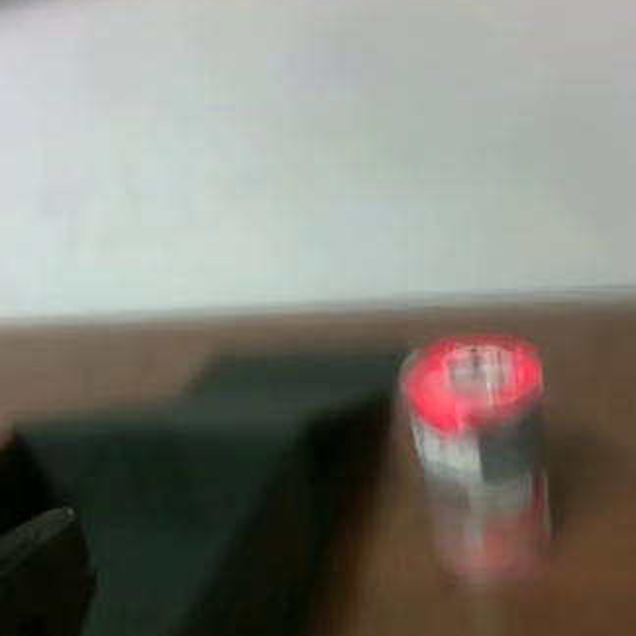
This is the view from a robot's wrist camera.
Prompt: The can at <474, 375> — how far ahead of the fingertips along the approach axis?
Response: 0.208 m

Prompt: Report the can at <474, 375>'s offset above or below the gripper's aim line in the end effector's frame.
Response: down by 0.085 m

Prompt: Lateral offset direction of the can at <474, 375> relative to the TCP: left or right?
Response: right

